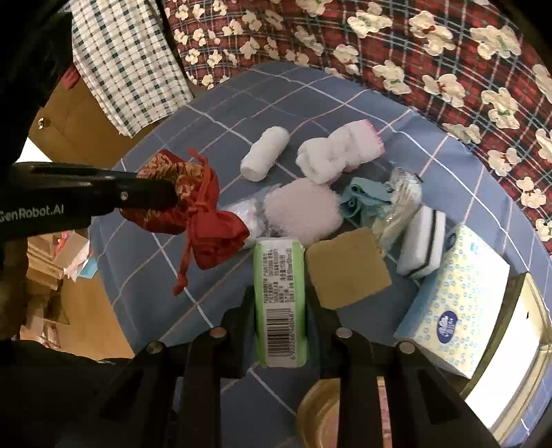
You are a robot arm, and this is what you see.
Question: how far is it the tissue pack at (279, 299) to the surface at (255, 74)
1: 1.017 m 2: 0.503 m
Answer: 2

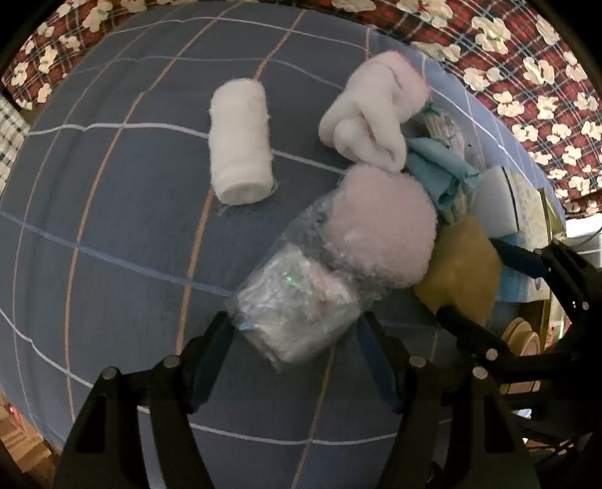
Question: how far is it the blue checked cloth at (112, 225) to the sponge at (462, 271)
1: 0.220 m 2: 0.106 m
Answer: 1

